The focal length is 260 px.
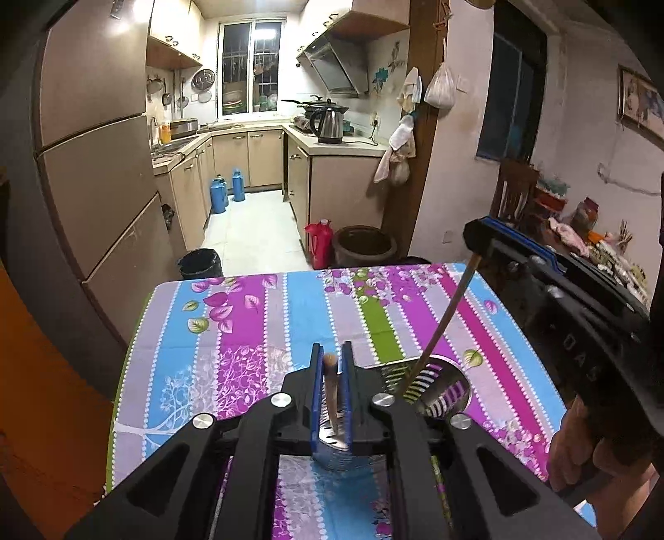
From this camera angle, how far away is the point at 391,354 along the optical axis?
39.5cm

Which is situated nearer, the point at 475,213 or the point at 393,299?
the point at 393,299

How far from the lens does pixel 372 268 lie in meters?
0.56

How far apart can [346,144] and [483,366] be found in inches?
58.02

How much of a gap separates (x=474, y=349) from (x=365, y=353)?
0.21 metres

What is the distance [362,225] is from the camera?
165.5 cm

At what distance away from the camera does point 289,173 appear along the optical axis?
7.304 feet

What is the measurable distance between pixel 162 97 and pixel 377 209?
2469 millimetres

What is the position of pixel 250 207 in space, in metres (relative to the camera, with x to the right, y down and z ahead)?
(-0.832, -0.775, 2.476)

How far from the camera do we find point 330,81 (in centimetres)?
183.9

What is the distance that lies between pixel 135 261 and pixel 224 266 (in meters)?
1.07

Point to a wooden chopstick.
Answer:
[331, 391]

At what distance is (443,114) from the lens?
1015 mm

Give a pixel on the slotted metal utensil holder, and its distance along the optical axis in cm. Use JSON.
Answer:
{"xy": [446, 384], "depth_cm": 23.1}

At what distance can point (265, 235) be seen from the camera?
2069 mm

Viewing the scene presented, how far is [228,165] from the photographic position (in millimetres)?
2450

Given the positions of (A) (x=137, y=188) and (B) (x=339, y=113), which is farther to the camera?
(B) (x=339, y=113)

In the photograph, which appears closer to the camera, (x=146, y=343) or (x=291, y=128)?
(x=146, y=343)

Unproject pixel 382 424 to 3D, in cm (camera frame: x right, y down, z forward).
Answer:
(1.6, 4.5, 7.1)

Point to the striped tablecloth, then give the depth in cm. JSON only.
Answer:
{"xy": [257, 316], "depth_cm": 43.6}
